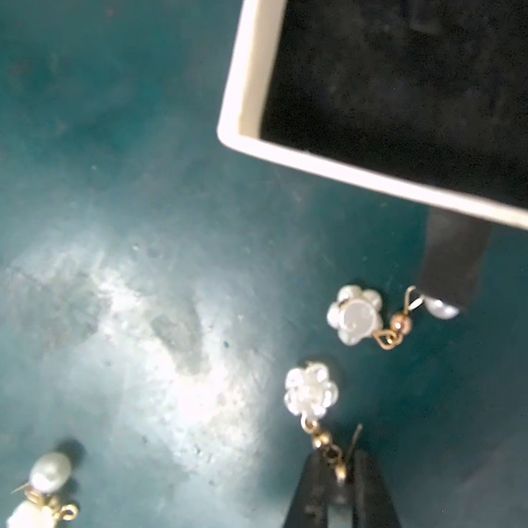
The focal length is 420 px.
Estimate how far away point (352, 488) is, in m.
0.090
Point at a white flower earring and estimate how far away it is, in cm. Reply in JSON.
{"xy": [33, 523], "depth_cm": 10.5}
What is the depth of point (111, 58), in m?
0.095
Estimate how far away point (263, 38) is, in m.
0.061
